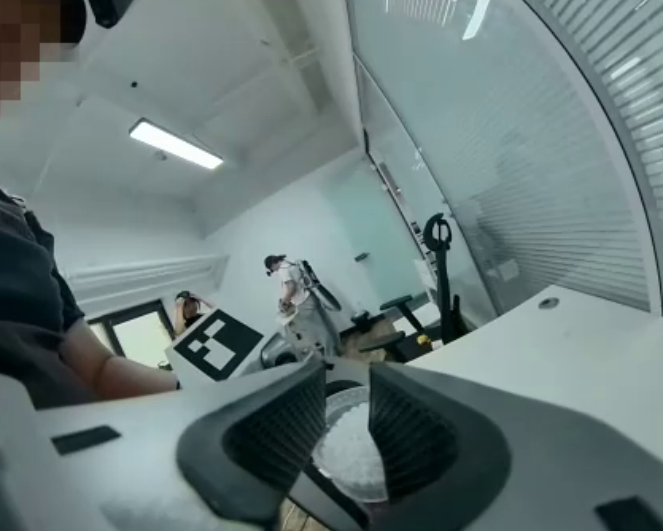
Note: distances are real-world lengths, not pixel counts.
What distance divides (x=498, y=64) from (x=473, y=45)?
100mm

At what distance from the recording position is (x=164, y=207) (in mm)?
3045

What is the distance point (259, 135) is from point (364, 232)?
80.40 inches

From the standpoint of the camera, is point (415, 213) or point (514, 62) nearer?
point (514, 62)

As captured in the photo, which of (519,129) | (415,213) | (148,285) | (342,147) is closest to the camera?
(519,129)

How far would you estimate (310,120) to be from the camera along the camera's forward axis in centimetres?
309.1

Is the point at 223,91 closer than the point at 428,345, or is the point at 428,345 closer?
the point at 428,345

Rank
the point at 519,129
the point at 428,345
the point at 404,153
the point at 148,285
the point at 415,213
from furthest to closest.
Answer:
the point at 148,285 > the point at 415,213 > the point at 404,153 > the point at 428,345 > the point at 519,129

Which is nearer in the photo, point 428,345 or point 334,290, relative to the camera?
point 428,345

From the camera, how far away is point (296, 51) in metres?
2.053

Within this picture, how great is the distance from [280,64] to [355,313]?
299.6cm

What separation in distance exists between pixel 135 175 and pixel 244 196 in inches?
57.47

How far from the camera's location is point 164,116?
1.953 metres

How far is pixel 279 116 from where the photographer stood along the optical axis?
9.606 feet

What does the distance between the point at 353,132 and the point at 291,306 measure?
236.1 centimetres

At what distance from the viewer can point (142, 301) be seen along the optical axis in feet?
8.245

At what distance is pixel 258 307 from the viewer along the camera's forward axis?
3.409 metres

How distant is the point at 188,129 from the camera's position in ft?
7.429

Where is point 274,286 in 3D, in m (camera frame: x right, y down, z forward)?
(-0.794, 0.303, 3.344)

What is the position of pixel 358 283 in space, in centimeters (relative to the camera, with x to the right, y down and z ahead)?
(34.9, 24.2, 312.9)

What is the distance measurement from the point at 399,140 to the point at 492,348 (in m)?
1.357

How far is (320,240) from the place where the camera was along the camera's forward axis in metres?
3.182

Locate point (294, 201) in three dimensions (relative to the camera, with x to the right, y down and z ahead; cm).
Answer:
(-50.9, -87.1, 321.1)
